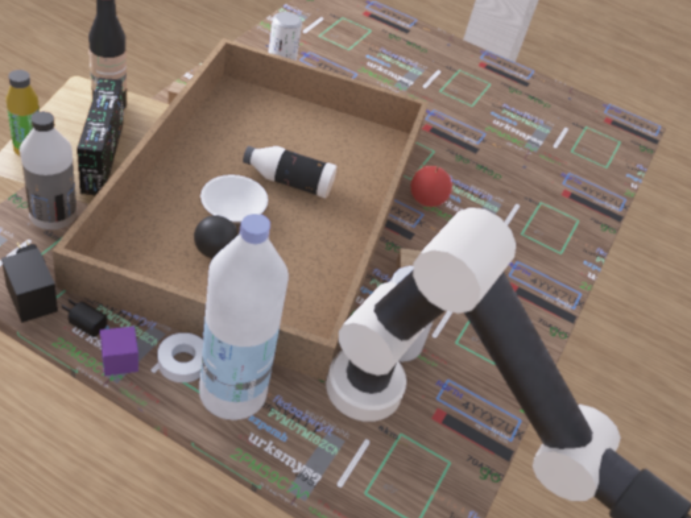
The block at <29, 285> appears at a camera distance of 1.06 m.
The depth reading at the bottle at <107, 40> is 1.31 m.
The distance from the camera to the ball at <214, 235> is 1.18 m.
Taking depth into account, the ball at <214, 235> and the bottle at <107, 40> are 0.40 m apart.
